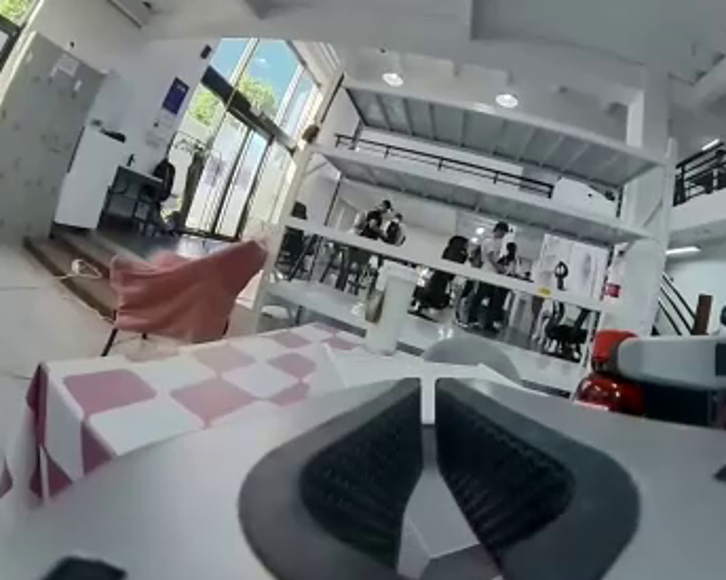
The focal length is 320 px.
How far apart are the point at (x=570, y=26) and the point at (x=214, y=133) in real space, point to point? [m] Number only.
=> 5.38
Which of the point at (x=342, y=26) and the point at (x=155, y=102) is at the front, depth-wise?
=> point at (x=342, y=26)
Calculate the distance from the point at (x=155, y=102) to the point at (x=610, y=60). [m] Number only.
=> 5.14
